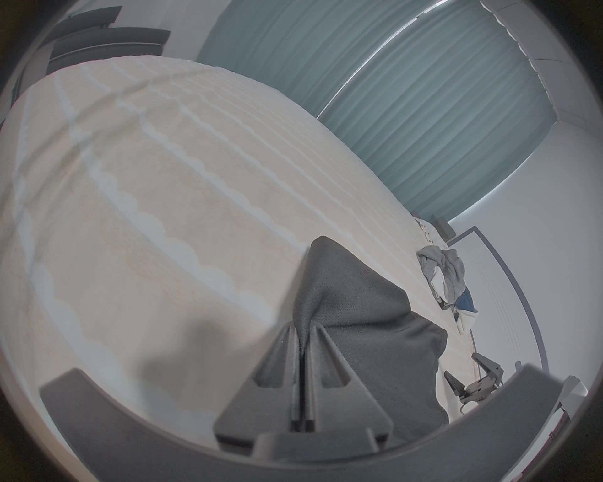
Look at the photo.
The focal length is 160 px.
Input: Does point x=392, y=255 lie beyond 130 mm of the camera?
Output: Yes.
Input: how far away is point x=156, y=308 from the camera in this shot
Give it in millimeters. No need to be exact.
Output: 65 mm.
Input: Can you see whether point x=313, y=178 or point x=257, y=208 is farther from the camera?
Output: Point x=313, y=178.
